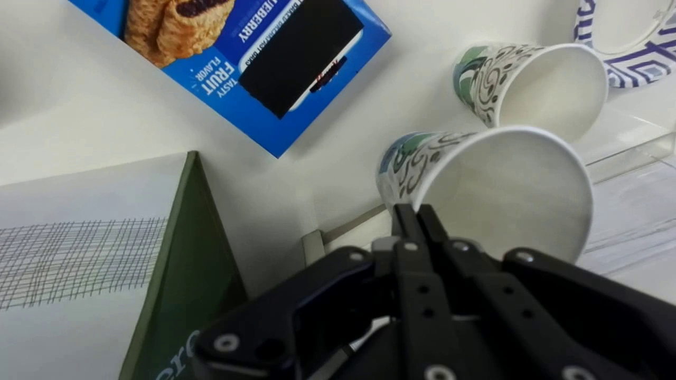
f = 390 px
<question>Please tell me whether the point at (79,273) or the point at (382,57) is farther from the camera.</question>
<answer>the point at (382,57)</answer>
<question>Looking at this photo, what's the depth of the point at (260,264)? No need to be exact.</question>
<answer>about 447 millimeters</answer>
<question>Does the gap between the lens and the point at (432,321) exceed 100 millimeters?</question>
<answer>nope</answer>
